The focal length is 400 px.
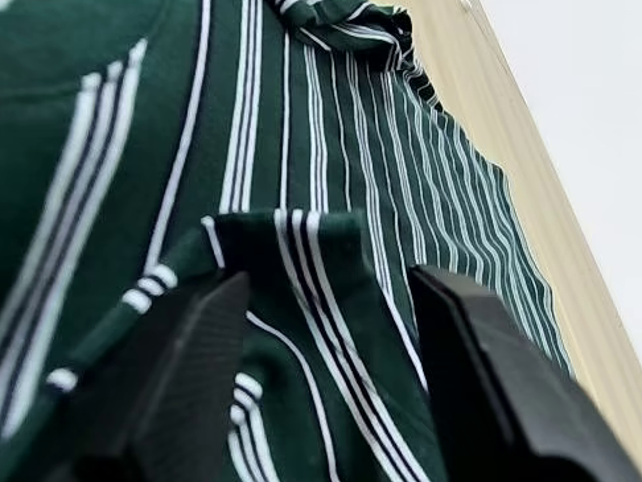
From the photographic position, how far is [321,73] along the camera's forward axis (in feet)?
0.725

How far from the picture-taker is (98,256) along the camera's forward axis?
0.092m

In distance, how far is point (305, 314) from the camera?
126 millimetres

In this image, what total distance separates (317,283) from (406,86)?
0.808 feet

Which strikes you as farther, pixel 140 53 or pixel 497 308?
pixel 140 53

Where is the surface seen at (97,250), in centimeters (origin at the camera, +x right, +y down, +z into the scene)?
(-5.3, 0.2, 9.2)

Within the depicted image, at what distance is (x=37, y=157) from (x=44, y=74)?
0.022 meters

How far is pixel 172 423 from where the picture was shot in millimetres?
60

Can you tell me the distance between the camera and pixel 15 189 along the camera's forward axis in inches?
3.09

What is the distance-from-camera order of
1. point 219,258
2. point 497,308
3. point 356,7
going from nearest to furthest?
1. point 497,308
2. point 219,258
3. point 356,7

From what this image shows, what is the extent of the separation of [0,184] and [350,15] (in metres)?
0.212

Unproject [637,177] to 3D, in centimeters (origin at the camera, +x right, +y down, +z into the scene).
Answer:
(48.9, -9.8, 65.7)

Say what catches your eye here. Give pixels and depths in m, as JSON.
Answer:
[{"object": "sleeve", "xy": [299, 248], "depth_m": 0.116}]

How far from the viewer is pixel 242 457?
4.13 inches

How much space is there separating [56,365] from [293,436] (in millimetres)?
68

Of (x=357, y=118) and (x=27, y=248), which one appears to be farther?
(x=357, y=118)

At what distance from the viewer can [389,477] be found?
0.133 m

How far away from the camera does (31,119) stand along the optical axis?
8.3cm
